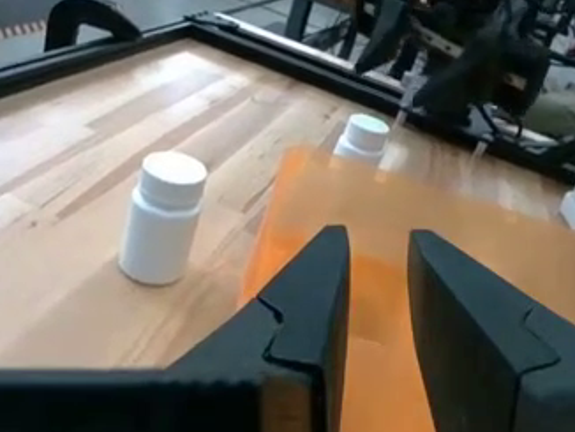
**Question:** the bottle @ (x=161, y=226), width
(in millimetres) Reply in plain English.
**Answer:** Width-wise, the bottle @ (x=161, y=226) comes in at 37 millimetres.

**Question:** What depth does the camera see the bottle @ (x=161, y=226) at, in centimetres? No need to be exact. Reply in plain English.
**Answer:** The bottle @ (x=161, y=226) lies at roughly 31 centimetres from the camera.

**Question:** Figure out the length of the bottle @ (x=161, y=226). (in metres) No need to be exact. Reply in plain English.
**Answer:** Measured end to end, the bottle @ (x=161, y=226) is approximately 0.08 metres.

